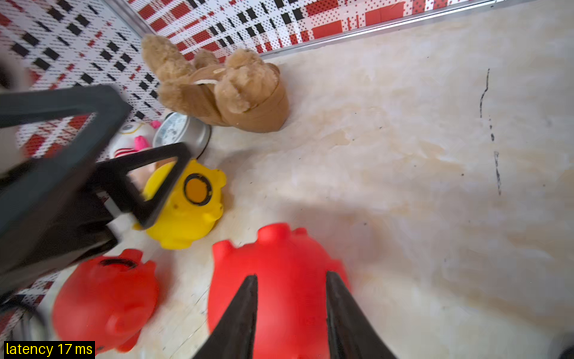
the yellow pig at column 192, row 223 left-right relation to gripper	left
